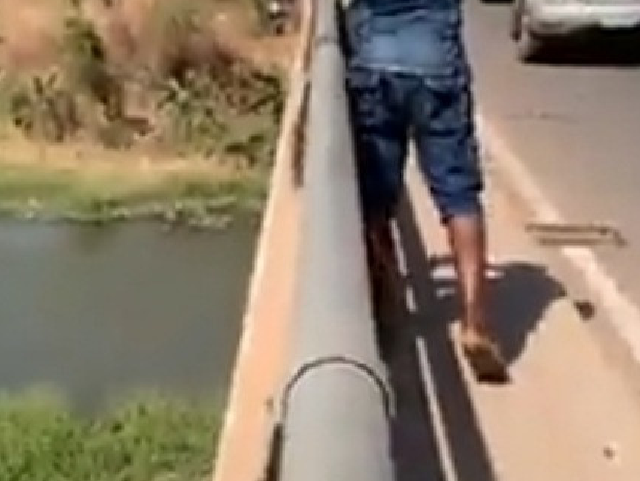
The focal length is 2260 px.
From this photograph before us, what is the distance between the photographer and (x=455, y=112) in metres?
6.77

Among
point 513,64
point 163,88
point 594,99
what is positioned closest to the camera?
point 594,99

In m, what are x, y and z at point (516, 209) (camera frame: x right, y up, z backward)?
(1.01, 0.16, -11.73)

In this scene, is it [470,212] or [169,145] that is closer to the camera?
[470,212]

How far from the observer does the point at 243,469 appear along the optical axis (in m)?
5.79

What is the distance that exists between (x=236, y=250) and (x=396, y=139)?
92.5 ft

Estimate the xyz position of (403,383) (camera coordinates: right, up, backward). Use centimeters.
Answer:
(25, -43, -684)

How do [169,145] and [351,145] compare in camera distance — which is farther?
[169,145]

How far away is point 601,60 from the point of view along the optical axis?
2384 centimetres

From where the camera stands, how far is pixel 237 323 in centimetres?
2967

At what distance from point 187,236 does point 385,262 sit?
2920 centimetres

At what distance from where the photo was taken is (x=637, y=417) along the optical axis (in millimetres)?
6859

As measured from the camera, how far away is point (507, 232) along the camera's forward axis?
10.8 meters

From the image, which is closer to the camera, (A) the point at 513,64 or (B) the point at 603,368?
(B) the point at 603,368

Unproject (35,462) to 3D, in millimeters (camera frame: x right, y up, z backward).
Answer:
(-2370, -1845, -18733)

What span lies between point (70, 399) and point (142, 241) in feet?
40.5

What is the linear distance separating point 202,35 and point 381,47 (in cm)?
3823

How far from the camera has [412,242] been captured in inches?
376

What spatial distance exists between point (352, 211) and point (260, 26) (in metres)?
38.8

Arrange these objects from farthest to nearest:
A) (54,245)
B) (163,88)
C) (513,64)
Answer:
1. (163,88)
2. (54,245)
3. (513,64)

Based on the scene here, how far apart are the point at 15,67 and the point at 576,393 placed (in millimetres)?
40279

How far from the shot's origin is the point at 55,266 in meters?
34.1

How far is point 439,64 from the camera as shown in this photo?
667cm
